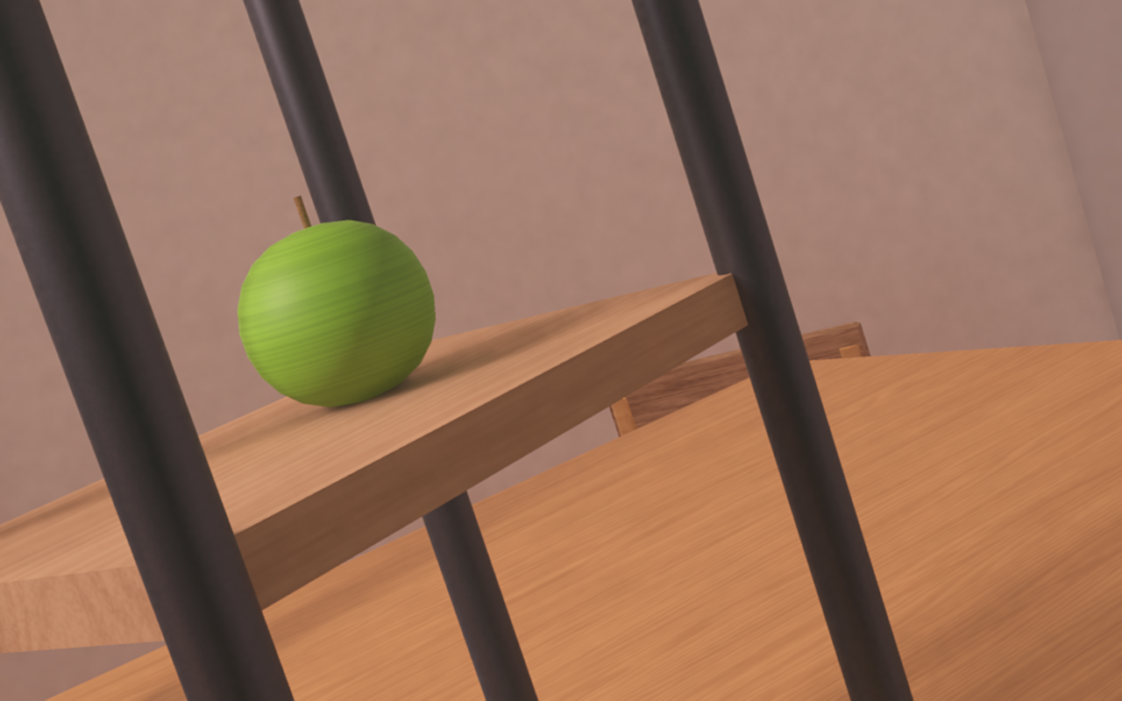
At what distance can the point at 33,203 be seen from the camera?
0.300 m

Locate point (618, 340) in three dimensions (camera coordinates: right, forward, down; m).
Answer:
(0.017, 0.446, -0.003)

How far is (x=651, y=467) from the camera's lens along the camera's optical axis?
133.8 cm

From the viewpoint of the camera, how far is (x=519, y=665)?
2.048 ft

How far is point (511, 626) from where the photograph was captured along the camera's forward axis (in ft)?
2.053

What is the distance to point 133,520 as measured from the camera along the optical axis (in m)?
0.310

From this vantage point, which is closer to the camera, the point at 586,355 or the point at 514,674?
the point at 586,355

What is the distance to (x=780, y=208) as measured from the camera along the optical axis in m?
4.038

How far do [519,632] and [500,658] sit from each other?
0.385 m

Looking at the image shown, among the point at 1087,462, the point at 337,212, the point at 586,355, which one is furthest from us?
the point at 1087,462

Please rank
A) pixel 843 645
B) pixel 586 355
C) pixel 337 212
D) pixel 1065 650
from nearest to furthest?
pixel 586 355 → pixel 843 645 → pixel 337 212 → pixel 1065 650

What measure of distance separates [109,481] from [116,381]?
0.021m

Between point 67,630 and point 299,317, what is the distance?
0.419ft

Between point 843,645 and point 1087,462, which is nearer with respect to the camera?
point 843,645

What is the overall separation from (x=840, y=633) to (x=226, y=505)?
233 mm

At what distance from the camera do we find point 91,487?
489 mm

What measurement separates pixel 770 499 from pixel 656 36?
26.53 inches

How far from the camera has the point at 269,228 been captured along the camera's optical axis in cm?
363.7

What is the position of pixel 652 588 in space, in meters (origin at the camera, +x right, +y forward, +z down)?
(0.059, 1.000, 0.155)

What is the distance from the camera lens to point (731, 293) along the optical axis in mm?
496

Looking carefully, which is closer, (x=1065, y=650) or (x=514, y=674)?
(x=514, y=674)

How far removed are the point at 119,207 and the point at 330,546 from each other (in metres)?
3.344

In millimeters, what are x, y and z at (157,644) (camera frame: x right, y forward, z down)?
(-940, 3588, 685)
